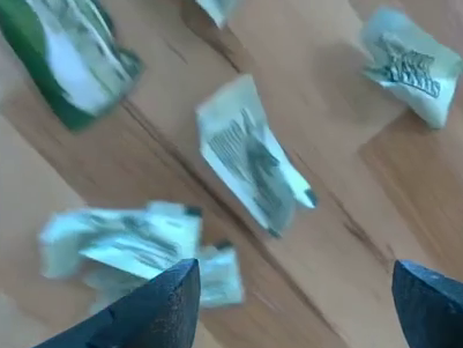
Q1. Check the length of the pale sachet located at (417, 68). Give it in cm. Round it.
A1. 5

Q2. How far would I have to move to get from the pale sachet located at (417, 68) to the green sachet located at (58, 30) in a straight line, in cm? Round it.
A2. 13

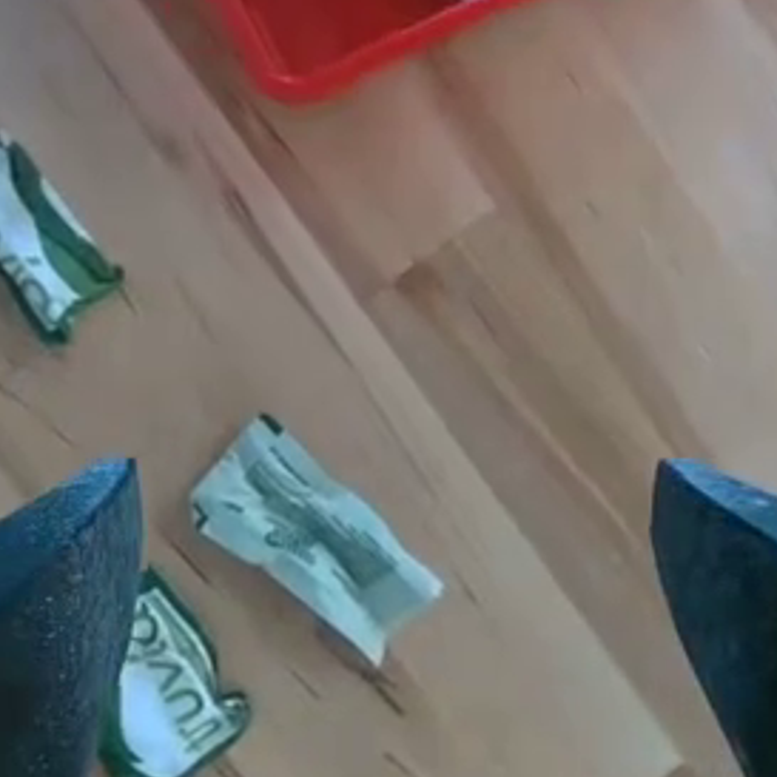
Q3. How far would I have to move to get from the pale sachet located at (291, 522) to the green sachet located at (1, 206) in a straight line, in cm? Round it.
A3. 10

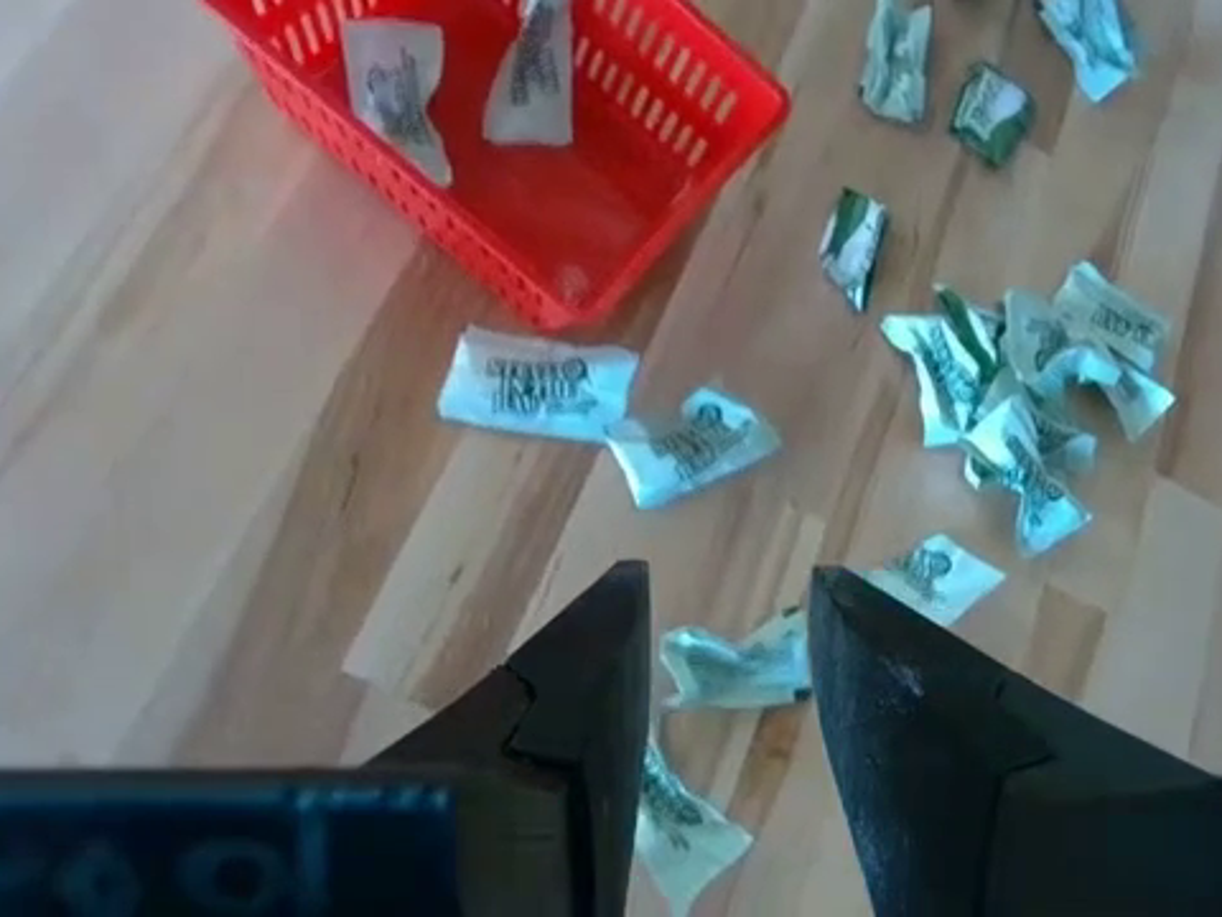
Q4. How far would I have to move to get from the small red basket located at (553, 217) to the white sachet located at (533, 385) in a straight line, in cm? Round it.
A4. 7

